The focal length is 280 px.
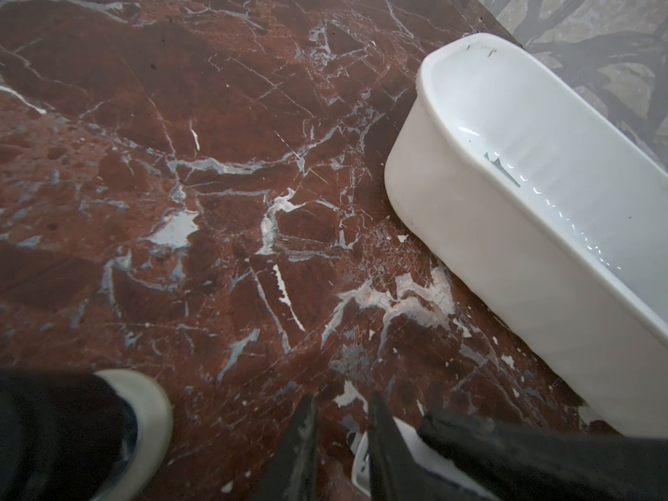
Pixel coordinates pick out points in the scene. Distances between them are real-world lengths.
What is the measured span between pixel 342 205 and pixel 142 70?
0.131 m

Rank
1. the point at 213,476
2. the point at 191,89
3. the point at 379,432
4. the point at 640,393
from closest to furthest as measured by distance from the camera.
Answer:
the point at 379,432
the point at 213,476
the point at 640,393
the point at 191,89

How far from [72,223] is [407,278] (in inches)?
6.02

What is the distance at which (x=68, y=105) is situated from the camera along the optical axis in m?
0.135

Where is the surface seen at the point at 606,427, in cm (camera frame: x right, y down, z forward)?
(15.7, 9.5, 15.7)

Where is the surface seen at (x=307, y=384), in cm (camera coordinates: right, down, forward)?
(-1.0, 5.1, 11.6)

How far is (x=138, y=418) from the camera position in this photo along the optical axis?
88 millimetres

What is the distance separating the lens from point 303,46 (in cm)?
22.5

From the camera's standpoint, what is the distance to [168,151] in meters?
0.142

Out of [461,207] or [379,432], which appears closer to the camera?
[379,432]

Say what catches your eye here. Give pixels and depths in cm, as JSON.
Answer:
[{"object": "white tray", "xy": [442, 208], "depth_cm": 13.9}]

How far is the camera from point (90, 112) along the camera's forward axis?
0.138 metres

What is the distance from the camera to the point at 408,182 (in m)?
0.150

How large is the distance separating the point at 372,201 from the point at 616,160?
0.188m

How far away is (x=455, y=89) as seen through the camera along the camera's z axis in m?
0.199

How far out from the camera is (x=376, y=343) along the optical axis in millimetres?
134

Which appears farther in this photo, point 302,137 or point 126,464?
point 302,137

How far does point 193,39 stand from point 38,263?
0.512 ft
